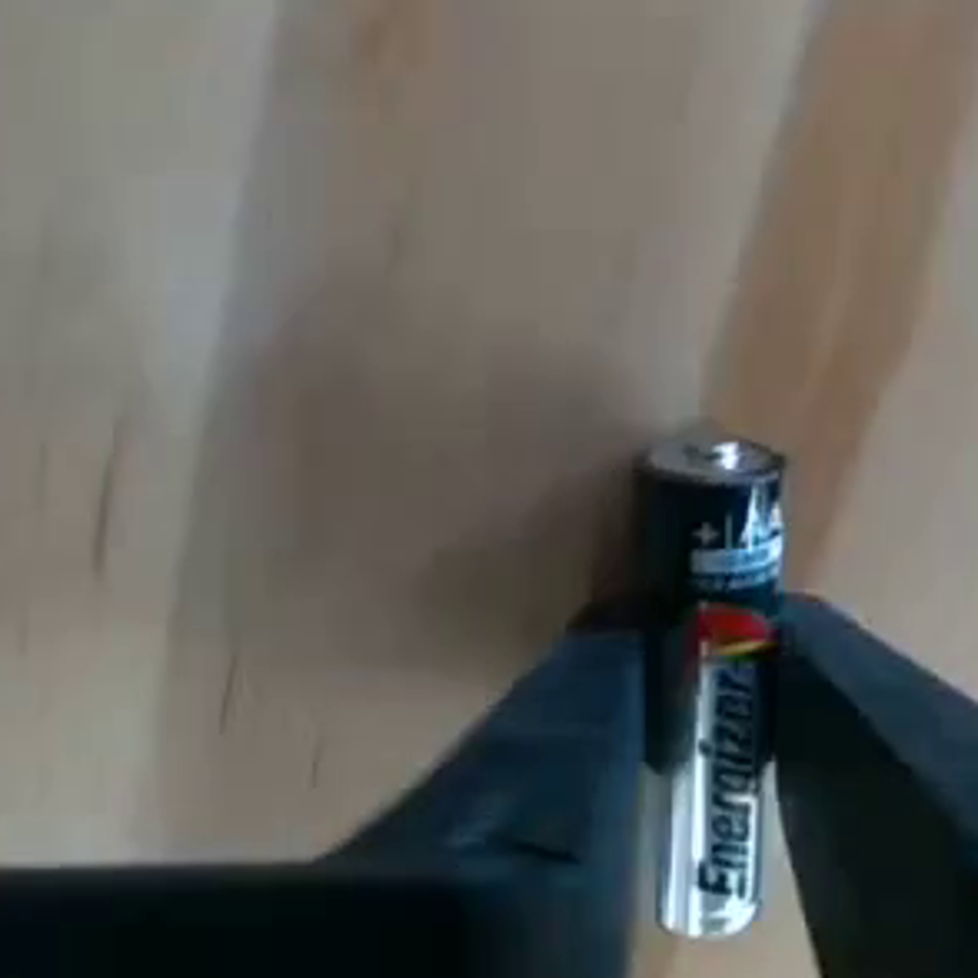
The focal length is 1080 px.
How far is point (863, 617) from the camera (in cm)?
11.4
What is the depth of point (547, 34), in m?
0.090
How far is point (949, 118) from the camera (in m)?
0.099
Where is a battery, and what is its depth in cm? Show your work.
Location: (706, 474)
Edge pixels: (710, 430), (710, 936)
Size in the image = 936 − 430 = 506 px
True size ≈ 4.8 cm
Depth = focal length × true size ÷ size in the image = 1080 × 4.8 ÷ 506 = 10.2 cm
